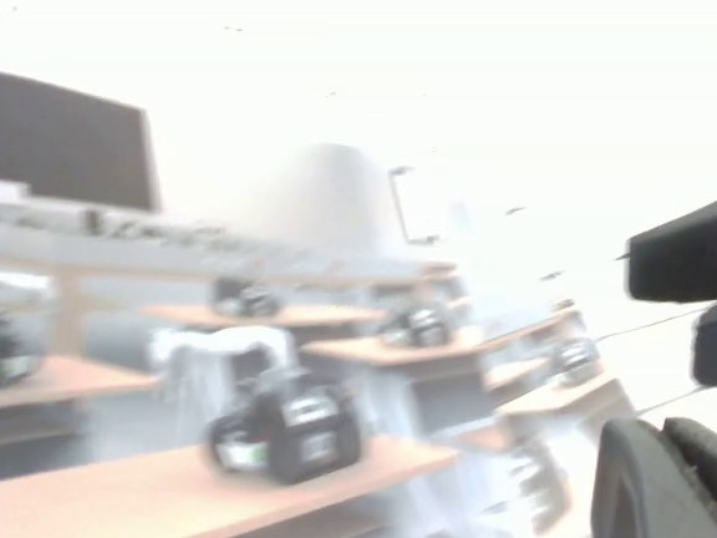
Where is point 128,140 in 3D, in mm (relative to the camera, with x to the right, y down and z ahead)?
(-95, -53, 315)

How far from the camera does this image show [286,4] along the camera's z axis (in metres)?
0.422

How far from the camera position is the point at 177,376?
26.7 cm

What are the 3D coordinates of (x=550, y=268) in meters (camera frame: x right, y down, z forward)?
(0.104, 0.000, 0.406)

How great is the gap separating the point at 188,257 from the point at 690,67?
46.1cm

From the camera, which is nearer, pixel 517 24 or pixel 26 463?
pixel 26 463

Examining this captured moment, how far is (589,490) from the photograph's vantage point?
0.330 metres

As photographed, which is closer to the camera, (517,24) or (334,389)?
(334,389)

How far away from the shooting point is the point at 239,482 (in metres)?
0.257

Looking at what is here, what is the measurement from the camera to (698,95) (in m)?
0.572

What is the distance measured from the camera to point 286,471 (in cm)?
26.8

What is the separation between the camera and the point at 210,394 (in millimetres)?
270

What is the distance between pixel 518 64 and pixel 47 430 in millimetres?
374

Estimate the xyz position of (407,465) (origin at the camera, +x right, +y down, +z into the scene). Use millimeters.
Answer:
(19, 77, 294)

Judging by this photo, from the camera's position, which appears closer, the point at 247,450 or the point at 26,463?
the point at 26,463

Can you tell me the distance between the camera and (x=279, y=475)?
10.47 inches

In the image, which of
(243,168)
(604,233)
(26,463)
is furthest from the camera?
(604,233)

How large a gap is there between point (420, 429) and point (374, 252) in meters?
0.087

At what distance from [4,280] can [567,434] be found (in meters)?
0.244

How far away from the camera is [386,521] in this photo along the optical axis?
0.903 feet

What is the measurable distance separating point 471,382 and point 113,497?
16.1cm

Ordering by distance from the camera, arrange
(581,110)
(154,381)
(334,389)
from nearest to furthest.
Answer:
1. (154,381)
2. (334,389)
3. (581,110)

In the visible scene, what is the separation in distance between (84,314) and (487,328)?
0.183m
